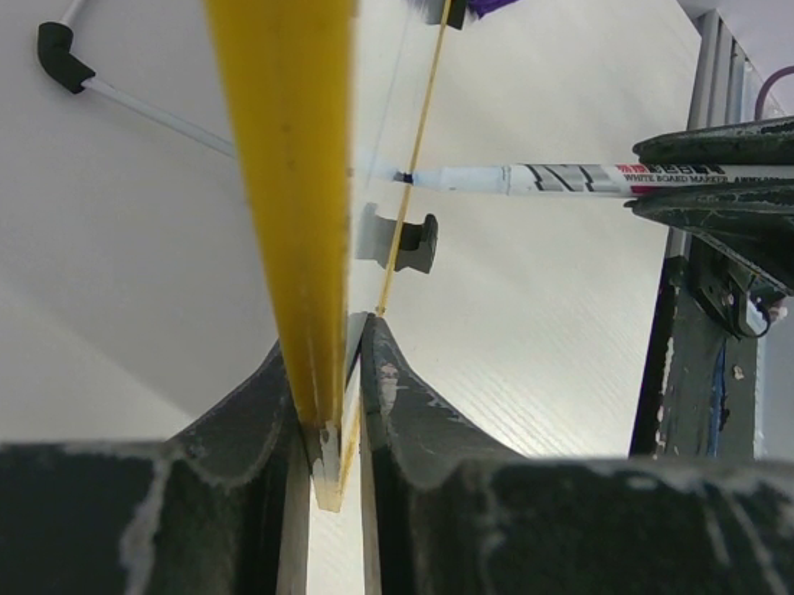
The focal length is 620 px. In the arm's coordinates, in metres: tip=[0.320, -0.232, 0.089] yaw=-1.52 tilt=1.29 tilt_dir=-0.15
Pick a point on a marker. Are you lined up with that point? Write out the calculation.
Marker: at (587, 177)
Spot straight below the gripper: (198, 375)
Gap right in the picture: about 0.074 m
Gap up in the picture: about 0.049 m
Picture right, in the arm's axes = (cos(yaw), sin(yaw)) = (cos(-1.52), sin(-1.52)) = (0.051, -0.999)
Picture up, in the arm's axes = (-sin(yaw), cos(yaw)) = (0.999, 0.051)
Move = gap right * picture right + gap up * picture up = 0.074 * (0.051, -0.999) + 0.049 * (0.999, 0.051) = (0.053, -0.071) m
Goal = tip + move = (0.320, -0.232) + (0.053, -0.071) = (0.373, -0.303) m
Length of the move = sqrt(0.053^2 + (-0.071)^2) = 0.089 m
Lined up (within 0.02 m)? 0.089 >= 0.02, so no
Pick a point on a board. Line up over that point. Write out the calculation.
Board: at (277, 120)
Spot straight below the gripper: (198, 375)
Gap right in the picture: about -0.059 m (as if seen from straight overhead; perspective puts the point's pixel right of the landing spot)
Gap up in the picture: about -0.005 m (as if seen from straight overhead; perspective puts the point's pixel above the landing spot)
Picture right, in the arm's axes = (cos(yaw), sin(yaw)) = (cos(-1.52), sin(-1.52)) = (0.051, -0.999)
Picture up, in the arm's axes = (-sin(yaw), cos(yaw)) = (0.999, 0.051)
Move = gap right * picture right + gap up * picture up = -0.059 * (0.051, -0.999) + (-0.005) * (0.999, 0.051) = (-0.008, 0.059) m
Goal = tip + move = (0.320, -0.232) + (-0.008, 0.059) = (0.312, -0.173) m
Length of the move = sqrt((-0.008)^2 + 0.059^2) = 0.060 m
Lined up before the move (within 0.02 m)? 0.060 >= 0.02, so no
